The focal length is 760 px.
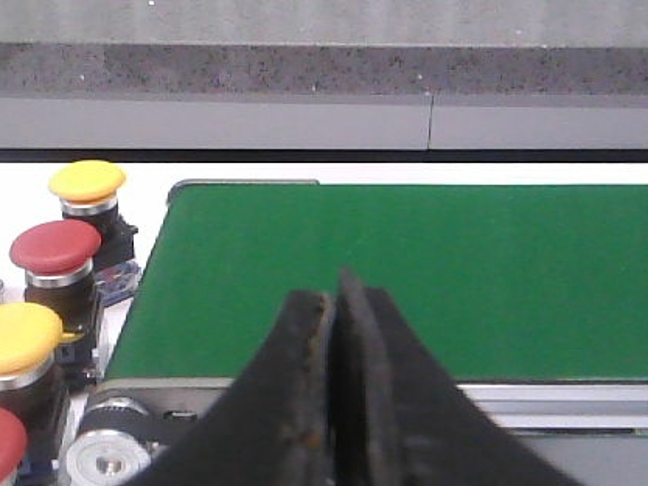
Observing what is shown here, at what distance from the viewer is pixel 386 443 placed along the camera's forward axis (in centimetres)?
7.9

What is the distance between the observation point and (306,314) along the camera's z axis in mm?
112

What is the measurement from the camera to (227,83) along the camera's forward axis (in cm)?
54.6

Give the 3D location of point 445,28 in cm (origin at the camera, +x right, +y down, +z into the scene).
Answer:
(9.1, -16.1, 56.1)

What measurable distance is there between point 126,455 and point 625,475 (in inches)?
7.22

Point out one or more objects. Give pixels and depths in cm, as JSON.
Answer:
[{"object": "red button", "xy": [55, 247], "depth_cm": 34.1}, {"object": "green belt", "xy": [488, 277], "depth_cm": 33.1}, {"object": "yellow button", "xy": [8, 340], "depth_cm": 28.7}, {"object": "belt roller", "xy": [108, 449], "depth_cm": 25.6}]

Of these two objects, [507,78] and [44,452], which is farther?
[507,78]

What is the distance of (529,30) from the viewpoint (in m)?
0.56

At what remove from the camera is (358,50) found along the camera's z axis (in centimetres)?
53.1

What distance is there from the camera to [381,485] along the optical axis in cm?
7.7

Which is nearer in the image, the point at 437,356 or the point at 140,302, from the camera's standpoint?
the point at 437,356

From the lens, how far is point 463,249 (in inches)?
13.79

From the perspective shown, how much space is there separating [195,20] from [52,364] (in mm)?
350

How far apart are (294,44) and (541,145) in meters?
0.21

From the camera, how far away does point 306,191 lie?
1.302 ft

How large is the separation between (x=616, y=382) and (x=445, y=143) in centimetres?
33.1

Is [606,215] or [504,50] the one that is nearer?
[606,215]

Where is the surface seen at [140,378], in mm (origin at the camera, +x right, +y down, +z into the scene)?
(-64, 47, 277)
